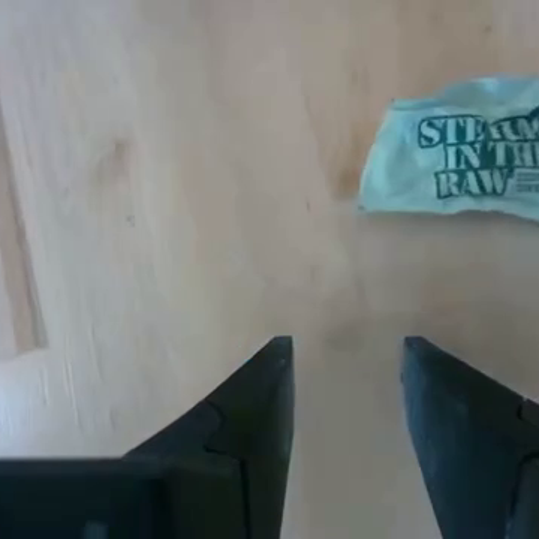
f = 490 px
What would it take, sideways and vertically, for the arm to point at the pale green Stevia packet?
Right 3.7 centimeters, then up 4.6 centimeters.
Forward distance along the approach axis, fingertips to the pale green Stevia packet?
Approximately 0.9 centimeters.
